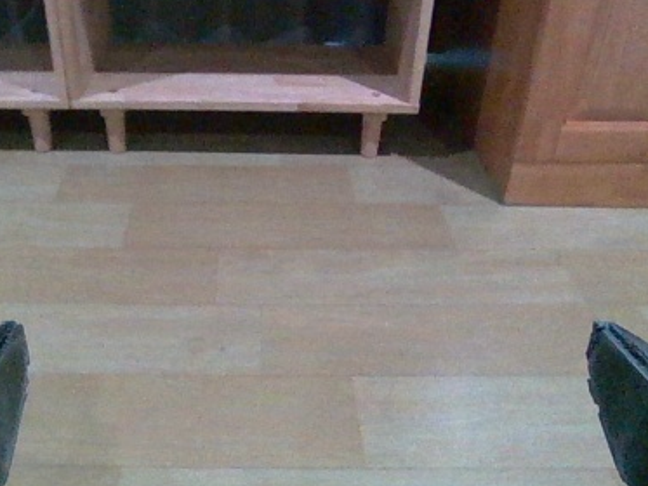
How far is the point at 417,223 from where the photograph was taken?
1.085 metres

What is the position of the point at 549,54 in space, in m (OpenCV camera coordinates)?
(0.321, -0.270, 1.009)

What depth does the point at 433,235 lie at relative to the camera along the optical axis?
1062mm

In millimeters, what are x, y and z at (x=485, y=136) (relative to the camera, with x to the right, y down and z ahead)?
(269, -181, 1187)

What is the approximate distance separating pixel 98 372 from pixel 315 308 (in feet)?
0.939

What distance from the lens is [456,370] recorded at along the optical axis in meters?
0.848

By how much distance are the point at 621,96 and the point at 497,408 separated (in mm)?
533

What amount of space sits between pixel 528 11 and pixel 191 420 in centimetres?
73.2

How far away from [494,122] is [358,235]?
31.0 cm

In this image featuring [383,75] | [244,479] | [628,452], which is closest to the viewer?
[628,452]

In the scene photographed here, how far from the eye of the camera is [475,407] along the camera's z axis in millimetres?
804

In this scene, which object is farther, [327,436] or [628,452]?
[327,436]

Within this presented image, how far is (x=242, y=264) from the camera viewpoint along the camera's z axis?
3.186ft

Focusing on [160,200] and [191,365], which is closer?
[191,365]

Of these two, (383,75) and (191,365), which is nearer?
(191,365)

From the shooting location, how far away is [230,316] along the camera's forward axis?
88.7 cm

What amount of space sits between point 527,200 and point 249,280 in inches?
19.22

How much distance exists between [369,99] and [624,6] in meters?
0.413

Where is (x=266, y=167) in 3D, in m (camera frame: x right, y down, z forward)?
(-0.100, -0.131, 1.193)

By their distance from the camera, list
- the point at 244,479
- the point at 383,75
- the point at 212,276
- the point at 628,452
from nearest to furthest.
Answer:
the point at 628,452
the point at 244,479
the point at 212,276
the point at 383,75

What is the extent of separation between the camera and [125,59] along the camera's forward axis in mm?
1279

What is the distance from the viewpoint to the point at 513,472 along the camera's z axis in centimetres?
73.2

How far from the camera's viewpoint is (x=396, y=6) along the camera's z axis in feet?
3.824
